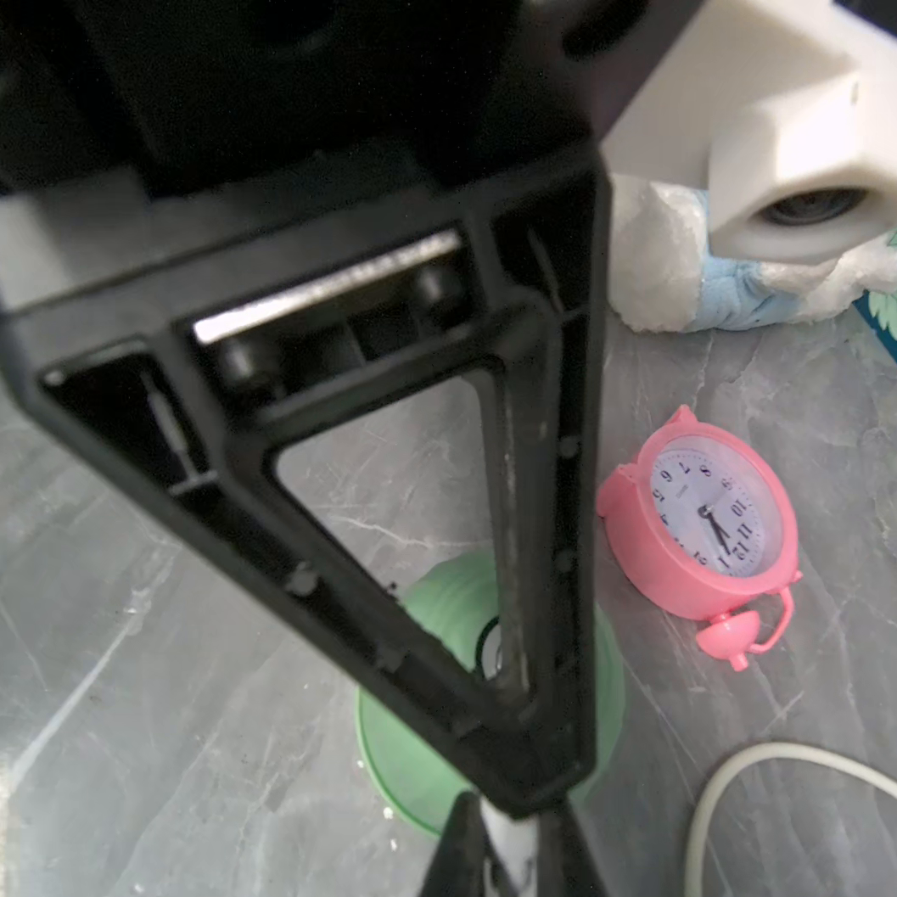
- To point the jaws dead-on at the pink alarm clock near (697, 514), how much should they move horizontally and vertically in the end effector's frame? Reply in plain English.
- You'd move 11.3 cm right and 6.6 cm down.
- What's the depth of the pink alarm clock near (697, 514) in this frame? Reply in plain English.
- I'd estimate 32.5 cm.
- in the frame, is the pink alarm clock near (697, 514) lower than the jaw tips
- No.
